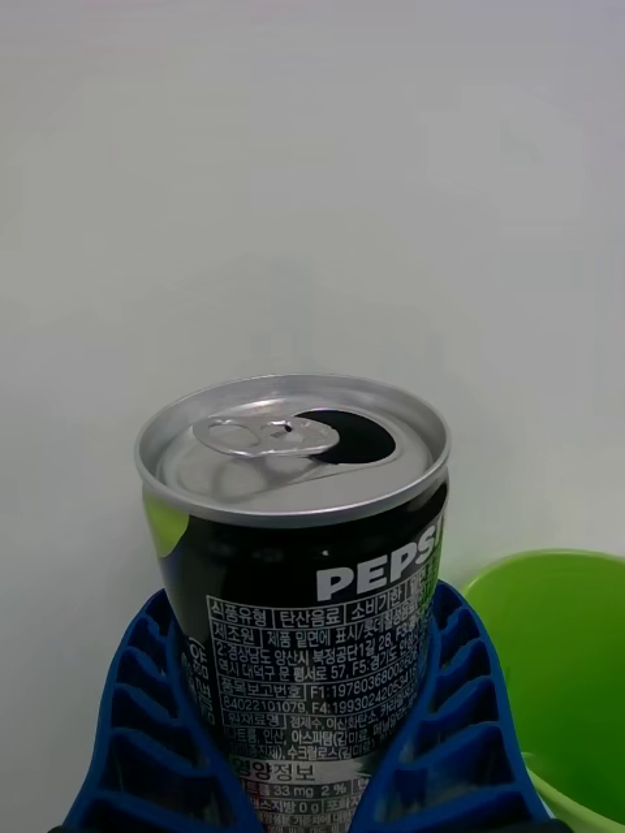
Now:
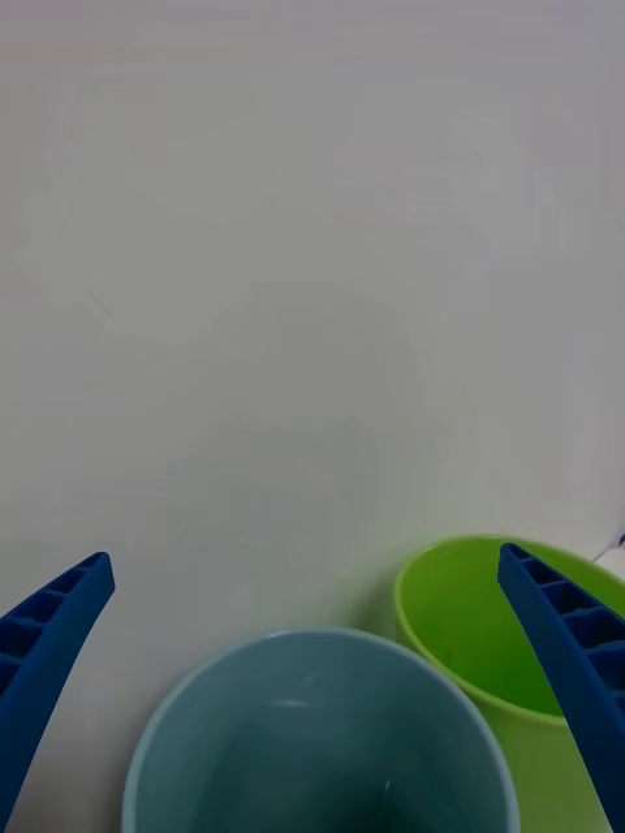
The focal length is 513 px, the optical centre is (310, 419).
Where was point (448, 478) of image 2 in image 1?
[500, 487]
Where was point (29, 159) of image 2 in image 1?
out of view
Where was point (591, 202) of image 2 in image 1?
out of view
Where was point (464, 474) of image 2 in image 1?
[518, 477]
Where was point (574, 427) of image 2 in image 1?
out of view
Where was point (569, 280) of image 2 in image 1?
out of view
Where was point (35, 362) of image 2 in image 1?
out of view
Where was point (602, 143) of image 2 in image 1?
out of view
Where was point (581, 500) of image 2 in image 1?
out of view
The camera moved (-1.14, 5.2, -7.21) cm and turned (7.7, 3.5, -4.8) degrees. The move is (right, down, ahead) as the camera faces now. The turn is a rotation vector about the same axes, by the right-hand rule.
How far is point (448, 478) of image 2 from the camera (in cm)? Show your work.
Same point in image 1: (500, 487)
Lens distortion: small
Without the rotation = (500, 487) rotated by (-7.7, -3.5, 4.8) degrees = (461, 571)
Shift in y = 571 - 478 = 93 px
Pixels from centre = 571 - 419 = 152 px
Depth = (focal length · move down - pixels from centre · move ahead) / shift = (513 · 5.2 - 152 · (-7.21)) / 93 = (2667.6 - (-1095.92)) / 93 = 3763.52 / 93 = 40.5 cm
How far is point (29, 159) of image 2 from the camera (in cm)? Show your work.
Same point in image 1: out of view, so can't triangulate
Depth ≈ 17.8 cm
